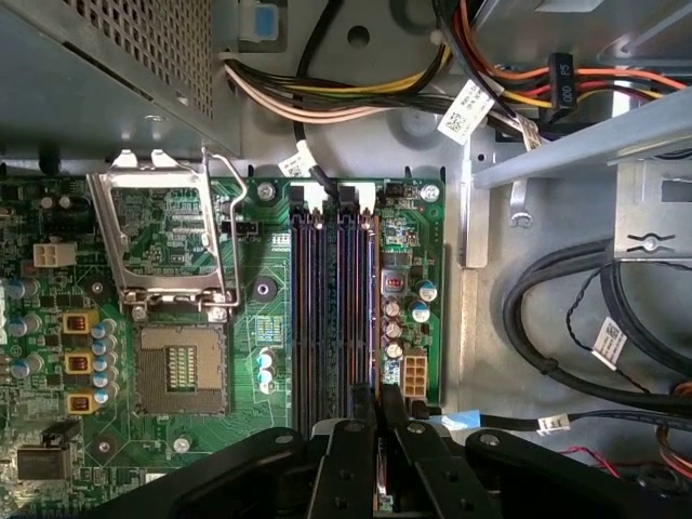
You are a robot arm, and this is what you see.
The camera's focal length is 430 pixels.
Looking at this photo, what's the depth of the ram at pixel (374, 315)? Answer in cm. 18.4 centimeters.
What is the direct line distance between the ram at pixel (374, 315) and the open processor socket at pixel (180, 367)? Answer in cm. 9.1 centimeters.
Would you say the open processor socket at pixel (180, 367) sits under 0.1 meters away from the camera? No.
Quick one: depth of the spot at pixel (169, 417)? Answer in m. 0.196 meters.
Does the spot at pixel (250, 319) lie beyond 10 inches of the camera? No.
